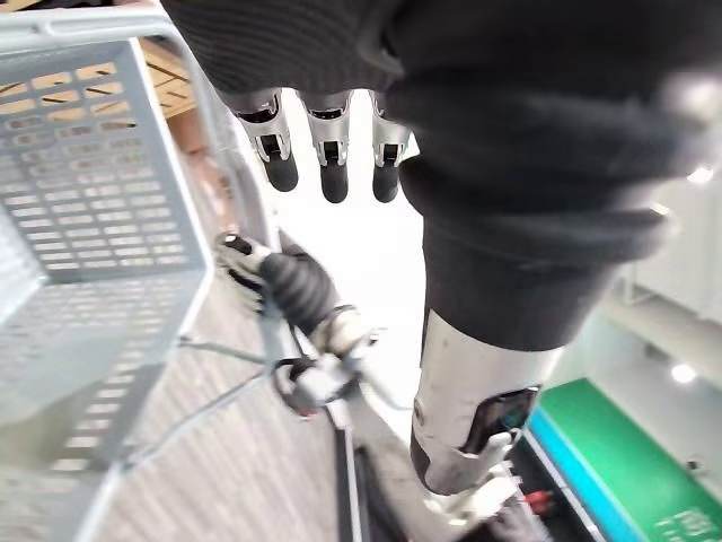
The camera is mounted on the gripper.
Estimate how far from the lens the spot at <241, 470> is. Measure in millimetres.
The camera sees the spot at <241, 470> at a depth of 952 millimetres.
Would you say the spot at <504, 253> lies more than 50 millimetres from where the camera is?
Yes
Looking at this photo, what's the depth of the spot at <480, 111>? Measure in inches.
The estimated depth of the spot at <480, 111> from the camera is 2.2 inches.
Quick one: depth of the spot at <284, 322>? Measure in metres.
The z-distance from the camera to the spot at <284, 322> is 0.348 metres.
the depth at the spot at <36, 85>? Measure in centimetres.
The camera sees the spot at <36, 85> at a depth of 27.0 centimetres.
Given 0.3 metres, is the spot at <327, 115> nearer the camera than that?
Yes
